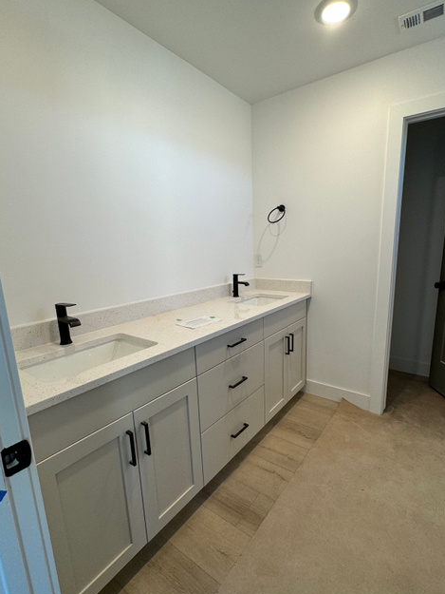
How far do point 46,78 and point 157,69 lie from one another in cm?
68

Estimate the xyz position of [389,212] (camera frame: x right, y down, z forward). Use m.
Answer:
(1.16, -0.58, 1.87)

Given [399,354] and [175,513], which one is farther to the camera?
[399,354]

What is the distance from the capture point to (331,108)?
2043 mm

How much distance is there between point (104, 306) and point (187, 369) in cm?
62

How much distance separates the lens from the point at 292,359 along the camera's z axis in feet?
7.26

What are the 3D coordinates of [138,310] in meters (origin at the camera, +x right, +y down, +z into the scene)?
(-0.49, 0.08, 1.72)

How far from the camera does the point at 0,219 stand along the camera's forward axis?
48.3 inches

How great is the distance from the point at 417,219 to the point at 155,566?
316 centimetres

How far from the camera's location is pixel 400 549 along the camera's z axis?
1.17m

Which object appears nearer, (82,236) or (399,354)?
(82,236)

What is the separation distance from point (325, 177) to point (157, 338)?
1.77 metres

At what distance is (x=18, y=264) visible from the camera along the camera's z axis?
4.21 feet

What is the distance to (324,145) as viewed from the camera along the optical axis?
212 centimetres

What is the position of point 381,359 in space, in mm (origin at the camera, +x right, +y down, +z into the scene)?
(1199, 470, 2017)

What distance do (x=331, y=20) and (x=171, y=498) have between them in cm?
253

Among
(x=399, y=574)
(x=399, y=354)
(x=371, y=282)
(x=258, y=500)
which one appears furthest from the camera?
(x=399, y=354)

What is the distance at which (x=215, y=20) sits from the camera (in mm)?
1536

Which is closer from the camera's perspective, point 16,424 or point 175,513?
point 16,424

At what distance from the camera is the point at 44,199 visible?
1336 mm

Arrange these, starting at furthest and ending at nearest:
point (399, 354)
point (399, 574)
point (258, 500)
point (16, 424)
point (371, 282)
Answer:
point (399, 354), point (371, 282), point (258, 500), point (399, 574), point (16, 424)

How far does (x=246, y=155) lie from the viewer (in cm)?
245

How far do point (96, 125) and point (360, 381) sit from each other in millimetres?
2422
